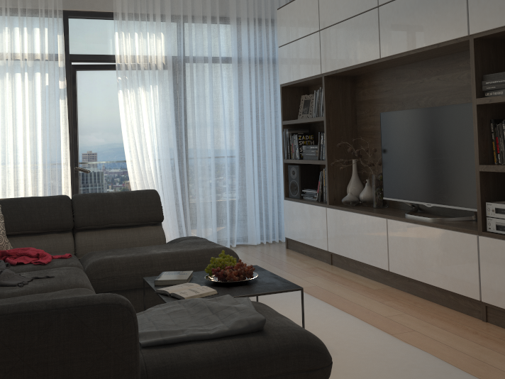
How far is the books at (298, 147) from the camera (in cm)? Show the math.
Endpoints: (302, 133), (295, 159)
True size ≈ 28.0 cm
Size in pixels = √((302 − 295)² + (159 − 133)²) = 27 px
Focal length ≈ 630 px
Depth = focal length × true size / size in pixels = 630 × 28.0 / 27 = 653.3 cm
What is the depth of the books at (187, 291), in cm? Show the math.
Endpoints: (158, 293), (213, 288)
True size ≈ 28.1 cm
Size in pixels = √((213 − 158)² + (293 − 288)²) = 55 px
Depth = focal length × true size / size in pixels = 630 × 28.1 / 55 = 321.9 cm
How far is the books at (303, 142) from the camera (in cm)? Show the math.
Endpoints: (305, 132), (305, 159)
True size ≈ 25.9 cm
Size in pixels = 159 − 132 = 27 px
Depth = focal length × true size / size in pixels = 630 × 25.9 / 27 = 604.3 cm
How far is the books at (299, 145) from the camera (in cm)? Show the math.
Endpoints: (303, 132), (303, 158)
True size ≈ 25.9 cm
Size in pixels = 158 − 132 = 26 px
Depth = focal length × true size / size in pixels = 630 × 25.9 / 26 = 627.6 cm
